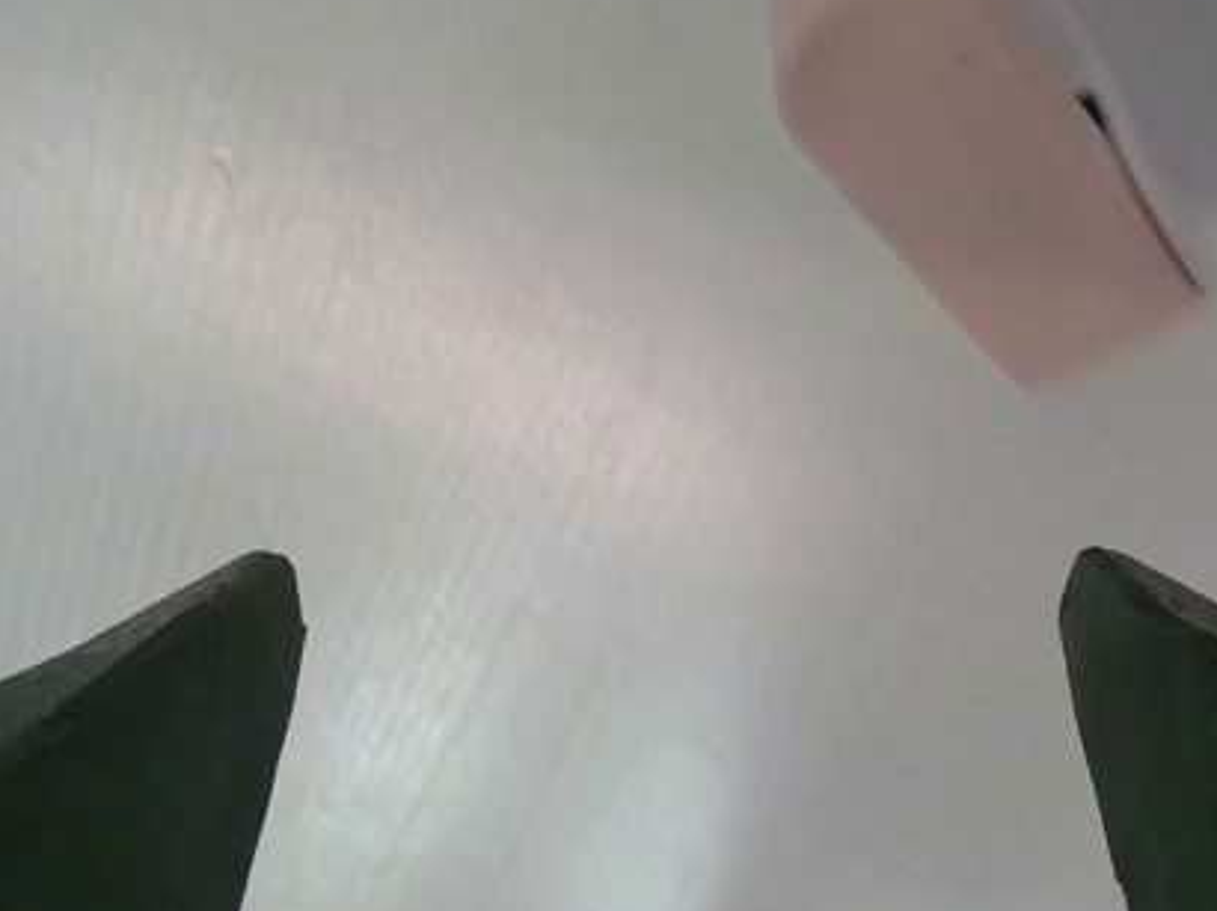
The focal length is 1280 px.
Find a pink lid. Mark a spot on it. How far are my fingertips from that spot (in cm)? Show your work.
Where the fingertips would meet: pixel (677, 576), depth: about 14.9 cm
Pink lid: pixel (930, 114), depth: about 12.6 cm
Forward = object depth - fingertip depth = 12.6 - 14.9 = -2.3 cm
Right of the fingertips: about 2.5 cm
Down from the fingertips: about -4.8 cm
Distance = sqrt(forward^2 + right^2 + down^2) = sqrt((-2.3)^2 + 2.5^2 + (-4.8)^2) = 5.9 cm
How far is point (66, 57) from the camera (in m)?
0.191
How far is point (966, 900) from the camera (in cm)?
23.7
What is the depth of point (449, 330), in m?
0.199
